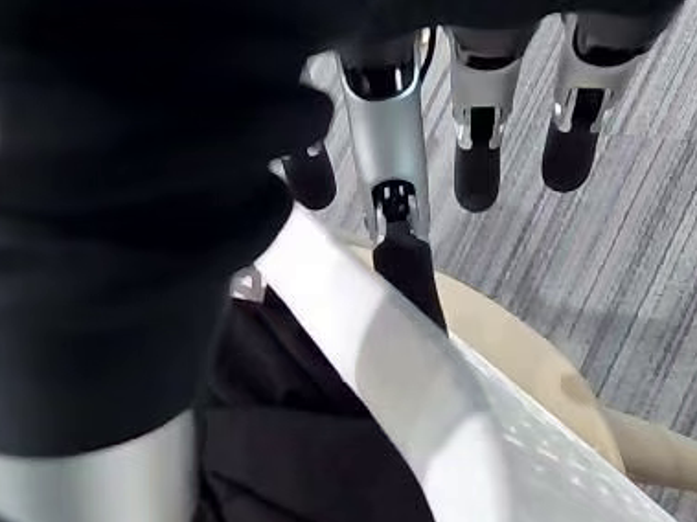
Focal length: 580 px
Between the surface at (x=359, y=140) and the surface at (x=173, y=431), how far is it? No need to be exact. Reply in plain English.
Straight-line distance, the surface at (x=173, y=431) to the surface at (x=359, y=140): 9 centimetres.
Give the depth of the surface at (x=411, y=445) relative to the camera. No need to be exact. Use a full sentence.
In camera coordinates, the surface at (x=411, y=445) has a depth of 10 centimetres.
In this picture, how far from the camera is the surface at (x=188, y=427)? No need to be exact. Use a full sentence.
The surface at (x=188, y=427) appears at a camera distance of 7 centimetres.
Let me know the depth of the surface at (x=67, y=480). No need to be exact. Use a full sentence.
Measured from the camera, the surface at (x=67, y=480) is 6 centimetres away.
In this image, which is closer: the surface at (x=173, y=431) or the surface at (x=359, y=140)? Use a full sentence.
Between the surface at (x=173, y=431) and the surface at (x=359, y=140), the one closer to the camera is the surface at (x=173, y=431).
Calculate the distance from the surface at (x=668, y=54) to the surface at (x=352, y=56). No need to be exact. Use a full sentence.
The 3D distance between the surface at (x=668, y=54) and the surface at (x=352, y=56) comes to 64 centimetres.
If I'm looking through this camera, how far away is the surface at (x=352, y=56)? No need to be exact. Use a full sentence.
From the lens, the surface at (x=352, y=56) is about 12 centimetres away.
